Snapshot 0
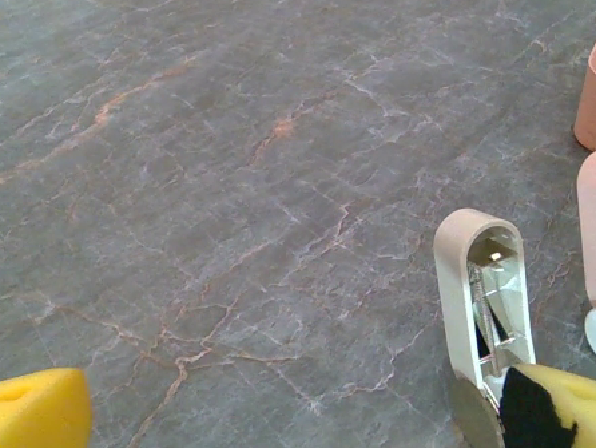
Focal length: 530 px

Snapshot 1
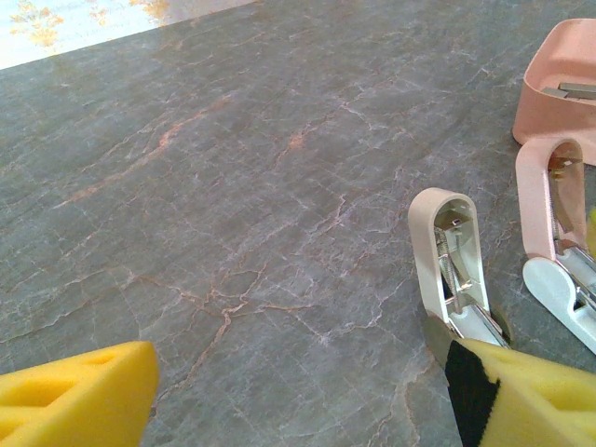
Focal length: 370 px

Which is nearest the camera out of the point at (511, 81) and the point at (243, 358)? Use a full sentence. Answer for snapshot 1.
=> Between the point at (511, 81) and the point at (243, 358), the one that comes first in depth is the point at (243, 358).
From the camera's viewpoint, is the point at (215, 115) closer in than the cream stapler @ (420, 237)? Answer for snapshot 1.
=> No
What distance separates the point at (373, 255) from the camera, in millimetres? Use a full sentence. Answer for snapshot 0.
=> From where the picture was taken, the point at (373, 255) is about 239 millimeters away.
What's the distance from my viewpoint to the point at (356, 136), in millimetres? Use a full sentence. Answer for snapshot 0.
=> The point at (356, 136) appears at a camera distance of 297 millimeters.
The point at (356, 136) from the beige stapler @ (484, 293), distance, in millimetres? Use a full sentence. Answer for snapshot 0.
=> Between the point at (356, 136) and the beige stapler @ (484, 293), the distance is 155 millimeters.
